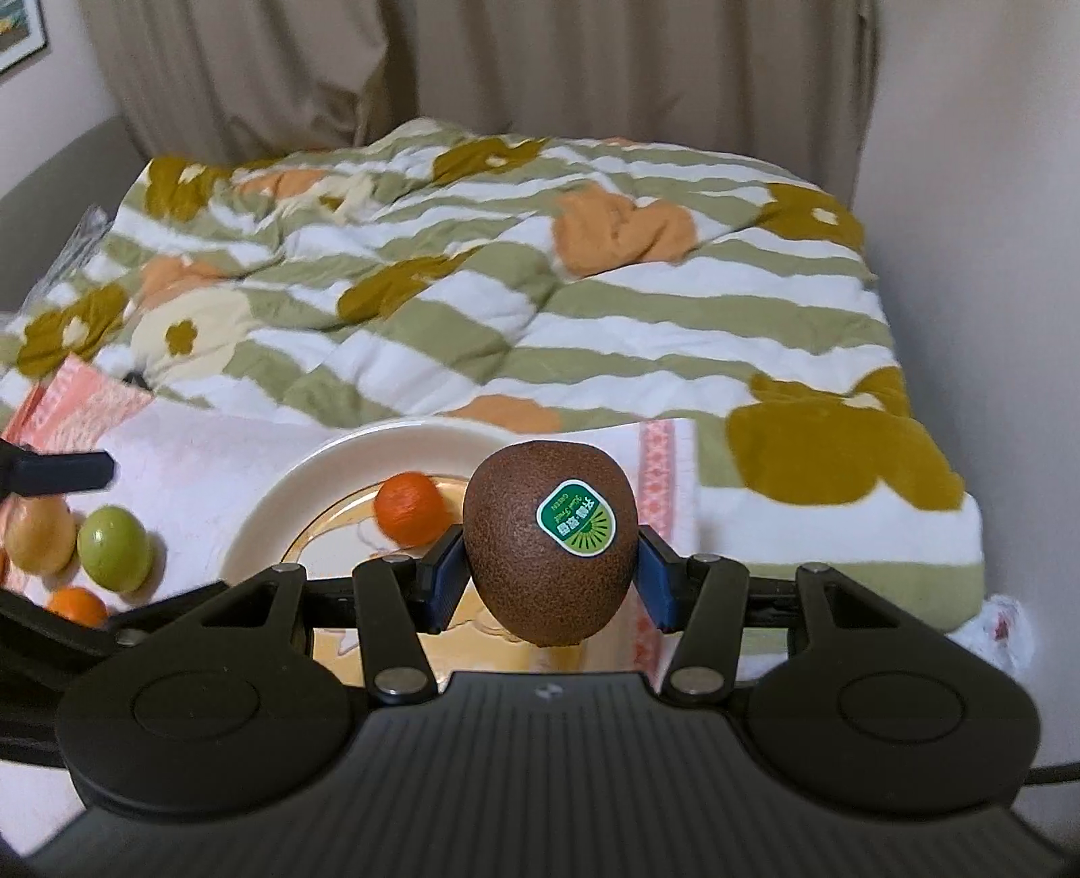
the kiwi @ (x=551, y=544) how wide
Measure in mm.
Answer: 44 millimetres.
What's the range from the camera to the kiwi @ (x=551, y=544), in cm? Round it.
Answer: 12 centimetres.
